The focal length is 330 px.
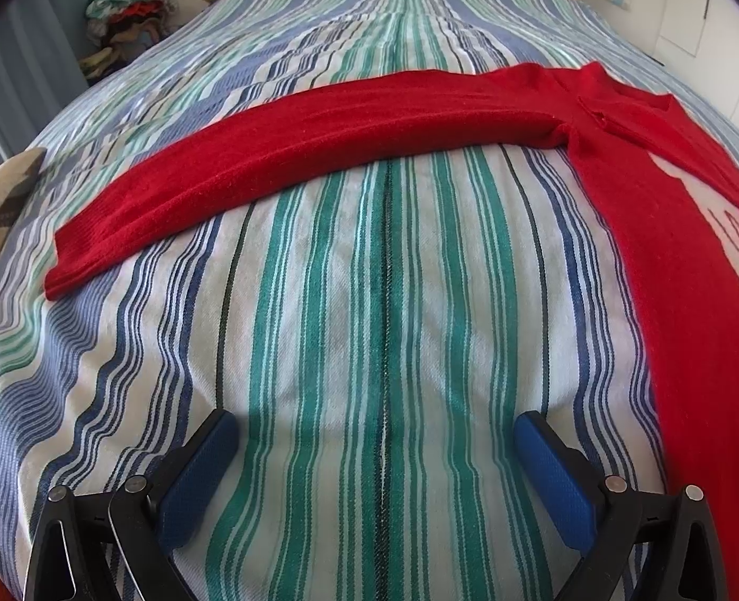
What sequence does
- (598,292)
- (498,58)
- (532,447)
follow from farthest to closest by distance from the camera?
(498,58), (598,292), (532,447)

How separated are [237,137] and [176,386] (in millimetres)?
131

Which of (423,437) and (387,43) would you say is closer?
(423,437)

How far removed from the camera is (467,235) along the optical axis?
11.5 cm

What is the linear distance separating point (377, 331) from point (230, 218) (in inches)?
3.10

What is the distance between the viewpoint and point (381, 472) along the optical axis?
78 millimetres

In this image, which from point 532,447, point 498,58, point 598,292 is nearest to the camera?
point 532,447

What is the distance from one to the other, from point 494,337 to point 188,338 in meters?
0.10

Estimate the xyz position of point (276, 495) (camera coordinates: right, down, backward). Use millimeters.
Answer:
(-26, 53, -76)

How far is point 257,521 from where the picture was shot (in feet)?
0.23

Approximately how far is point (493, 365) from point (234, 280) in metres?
0.09

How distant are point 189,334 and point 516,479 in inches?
4.52

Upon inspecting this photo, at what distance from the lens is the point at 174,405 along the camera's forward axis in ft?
0.29

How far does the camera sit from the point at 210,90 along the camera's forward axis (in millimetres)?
235

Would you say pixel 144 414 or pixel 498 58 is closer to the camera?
pixel 144 414

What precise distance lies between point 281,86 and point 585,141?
0.21 meters

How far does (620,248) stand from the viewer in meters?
0.11

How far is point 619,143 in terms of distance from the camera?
0.15m

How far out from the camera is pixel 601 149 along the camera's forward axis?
0.15 metres

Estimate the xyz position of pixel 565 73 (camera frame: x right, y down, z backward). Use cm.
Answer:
(19.3, -23.1, -22.5)

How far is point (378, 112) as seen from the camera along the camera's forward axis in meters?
0.16

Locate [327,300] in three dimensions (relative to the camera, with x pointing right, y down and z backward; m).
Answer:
(-0.013, 0.000, -0.103)
